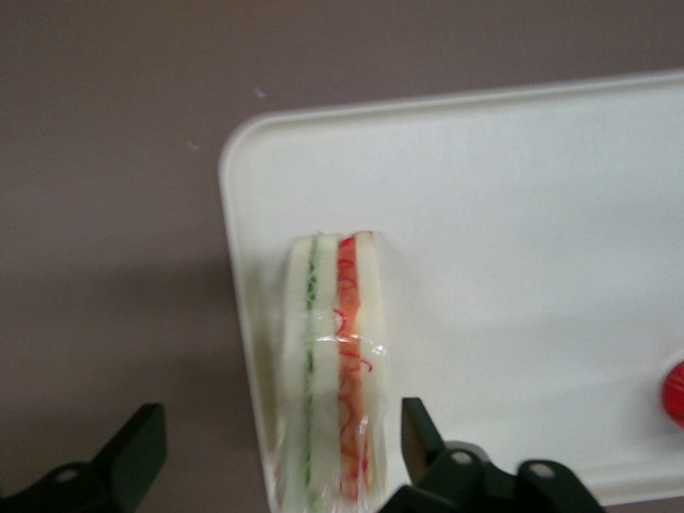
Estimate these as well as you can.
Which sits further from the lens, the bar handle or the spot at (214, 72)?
This image doesn't seem to have a bar handle in it.

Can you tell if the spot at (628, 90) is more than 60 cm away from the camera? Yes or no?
No.

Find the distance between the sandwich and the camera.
The depth is 19.3 cm.

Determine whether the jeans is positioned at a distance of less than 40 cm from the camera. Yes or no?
I don't see the jeans anywhere in the frame.

